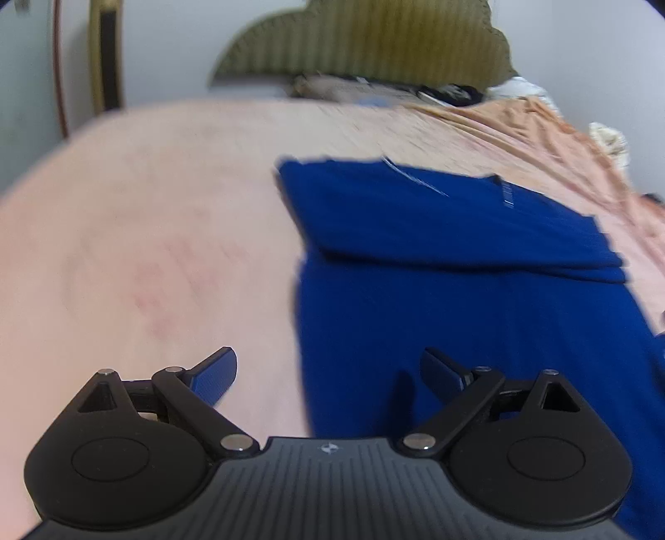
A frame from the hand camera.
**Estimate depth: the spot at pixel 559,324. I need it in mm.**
Maybe 212 millimetres.

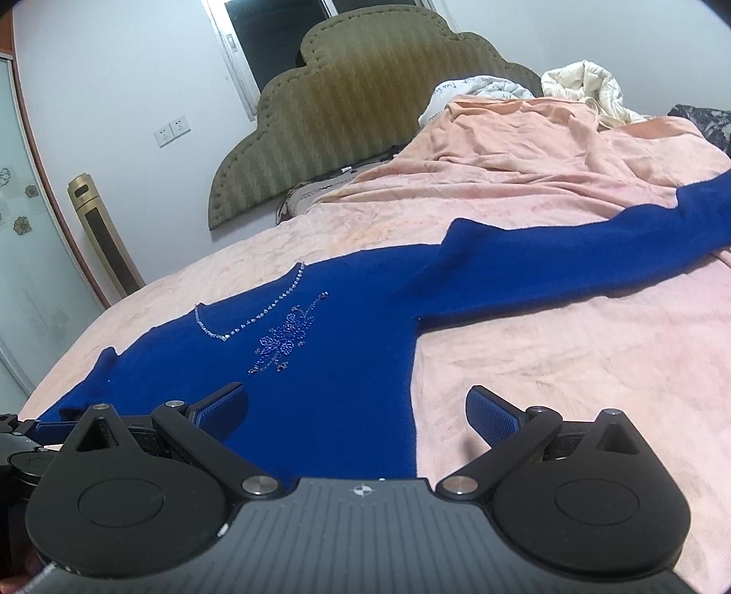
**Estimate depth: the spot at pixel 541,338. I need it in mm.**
Maybe 205 millimetres.

